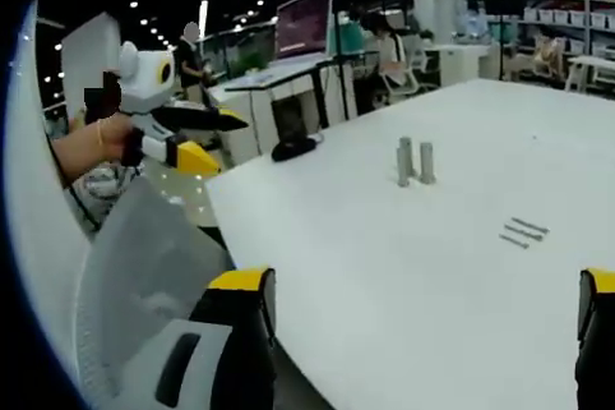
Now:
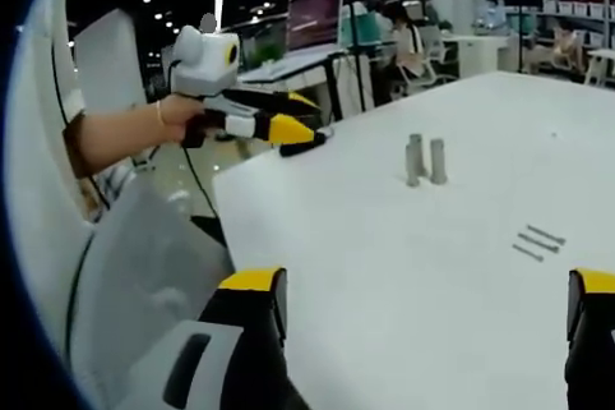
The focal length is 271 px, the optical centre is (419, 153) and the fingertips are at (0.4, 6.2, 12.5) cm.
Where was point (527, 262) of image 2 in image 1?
[514, 250]
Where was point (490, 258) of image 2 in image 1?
[479, 251]
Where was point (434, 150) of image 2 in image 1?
[423, 152]
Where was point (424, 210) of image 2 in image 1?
[413, 208]
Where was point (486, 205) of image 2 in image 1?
[473, 201]
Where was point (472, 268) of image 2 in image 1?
[463, 258]
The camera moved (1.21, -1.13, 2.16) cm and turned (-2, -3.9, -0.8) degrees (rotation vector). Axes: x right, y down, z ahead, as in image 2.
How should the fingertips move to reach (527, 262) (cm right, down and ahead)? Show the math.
In image 1: (514, 250)
Lens distortion: too large to triangulate
Estimated depth: about 25.0 cm
Right of the camera: about 11.3 cm
Down from the camera: about 11.3 cm
From the fingertips = (right, down, depth) - fingertips = (11.3, 11.3, 25.0) - (0.4, 6.2, 12.5) = (10.9, 5.1, 12.5) cm
If I closed now, would that point be between the fingertips? no
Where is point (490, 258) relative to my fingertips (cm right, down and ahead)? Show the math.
In image 1: (479, 251)
Lens distortion: too large to triangulate
Estimated depth: about 26.3 cm
Right of the camera: about 7.5 cm
Down from the camera: about 11.0 cm
From the fingertips = (right, down, depth) - fingertips = (7.5, 11.0, 26.3) - (0.4, 6.2, 12.5) = (7.1, 4.8, 13.8) cm
If I closed now, would that point be between the fingertips? no
